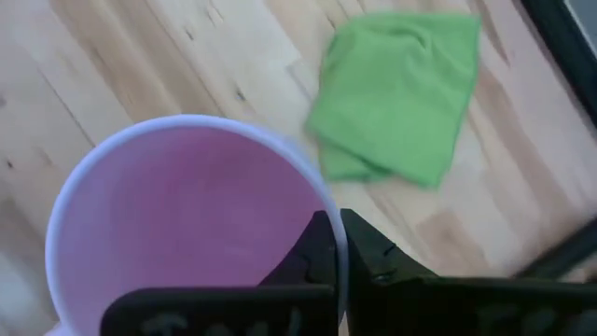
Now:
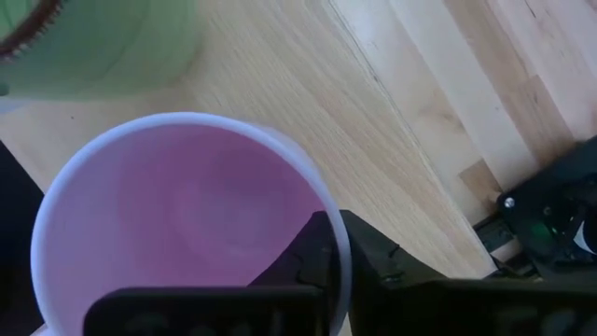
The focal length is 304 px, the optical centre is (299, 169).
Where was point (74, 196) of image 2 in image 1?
moved
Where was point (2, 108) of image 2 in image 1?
out of view
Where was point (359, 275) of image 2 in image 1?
on the gripper
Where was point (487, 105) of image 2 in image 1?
hidden
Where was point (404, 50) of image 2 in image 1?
hidden
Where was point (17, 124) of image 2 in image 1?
out of view
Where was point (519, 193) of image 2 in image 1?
out of view
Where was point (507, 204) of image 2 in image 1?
out of view
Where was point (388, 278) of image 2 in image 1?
on the gripper
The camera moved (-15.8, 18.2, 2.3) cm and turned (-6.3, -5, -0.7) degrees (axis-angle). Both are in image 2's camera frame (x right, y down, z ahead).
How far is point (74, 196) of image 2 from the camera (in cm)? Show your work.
Same point in image 1: it moved, so can't triangulate
Estimated depth ≈ 9.3 cm
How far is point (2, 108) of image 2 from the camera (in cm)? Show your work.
Same point in image 1: out of view, so can't triangulate
Estimated depth ≈ 16.6 cm
